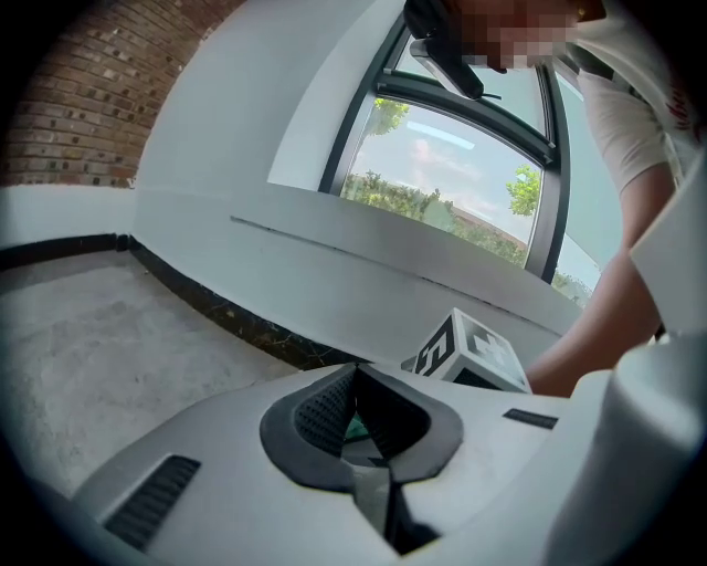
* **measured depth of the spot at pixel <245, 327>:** 374 mm
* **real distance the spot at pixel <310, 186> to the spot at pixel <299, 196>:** 223 mm
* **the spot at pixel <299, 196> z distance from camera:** 294 mm
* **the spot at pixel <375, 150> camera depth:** 598 mm
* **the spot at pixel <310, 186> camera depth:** 471 mm
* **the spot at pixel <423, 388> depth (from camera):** 67 mm
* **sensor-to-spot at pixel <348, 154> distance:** 529 mm
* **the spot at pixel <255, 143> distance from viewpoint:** 283 mm
